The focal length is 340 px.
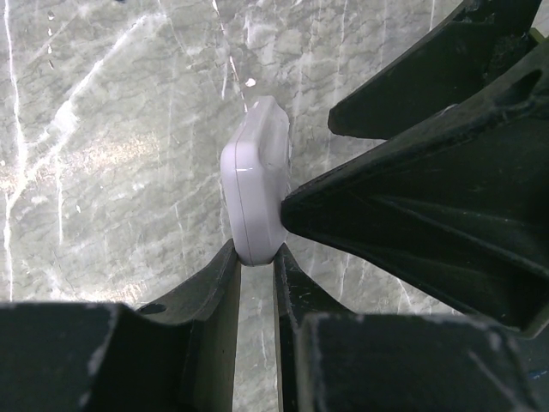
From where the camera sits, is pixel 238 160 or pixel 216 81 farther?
pixel 216 81

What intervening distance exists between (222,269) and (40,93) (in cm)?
18.6

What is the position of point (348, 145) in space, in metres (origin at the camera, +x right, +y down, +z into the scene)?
(0.058, -0.048, 0.257)

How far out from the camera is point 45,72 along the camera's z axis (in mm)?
206

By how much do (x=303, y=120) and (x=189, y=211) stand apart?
0.346 ft

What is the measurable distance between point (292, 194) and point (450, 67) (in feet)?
0.315

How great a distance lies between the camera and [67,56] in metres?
0.208

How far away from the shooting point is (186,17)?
222mm

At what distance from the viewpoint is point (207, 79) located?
0.751ft

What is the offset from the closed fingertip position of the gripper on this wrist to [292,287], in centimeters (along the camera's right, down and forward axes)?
(1.1, 0.4, -5.7)

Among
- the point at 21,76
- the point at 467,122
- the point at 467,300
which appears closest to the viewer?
the point at 467,122

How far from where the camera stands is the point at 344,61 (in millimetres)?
251

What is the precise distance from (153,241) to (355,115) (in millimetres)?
154

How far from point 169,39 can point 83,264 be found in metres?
0.160

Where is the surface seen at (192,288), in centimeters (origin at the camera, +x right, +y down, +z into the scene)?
(-2.2, 2.2, 9.0)

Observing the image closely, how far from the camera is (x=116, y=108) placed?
0.711 ft

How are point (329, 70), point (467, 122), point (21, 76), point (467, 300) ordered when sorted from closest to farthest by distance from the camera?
point (467, 122) → point (467, 300) → point (21, 76) → point (329, 70)

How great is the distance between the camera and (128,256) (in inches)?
8.88

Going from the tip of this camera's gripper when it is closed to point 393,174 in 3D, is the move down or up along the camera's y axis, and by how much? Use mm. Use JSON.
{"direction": "up", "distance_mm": 27}

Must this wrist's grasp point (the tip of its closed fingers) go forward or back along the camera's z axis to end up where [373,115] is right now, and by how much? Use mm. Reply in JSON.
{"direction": "forward", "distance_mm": 21}

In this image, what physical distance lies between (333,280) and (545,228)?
190 millimetres

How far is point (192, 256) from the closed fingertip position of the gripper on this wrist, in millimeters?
102

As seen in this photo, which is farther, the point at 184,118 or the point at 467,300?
the point at 184,118

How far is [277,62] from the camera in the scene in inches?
9.42

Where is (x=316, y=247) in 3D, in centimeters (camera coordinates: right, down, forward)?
(3.3, 3.0, 25.7)

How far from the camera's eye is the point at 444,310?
0.953ft
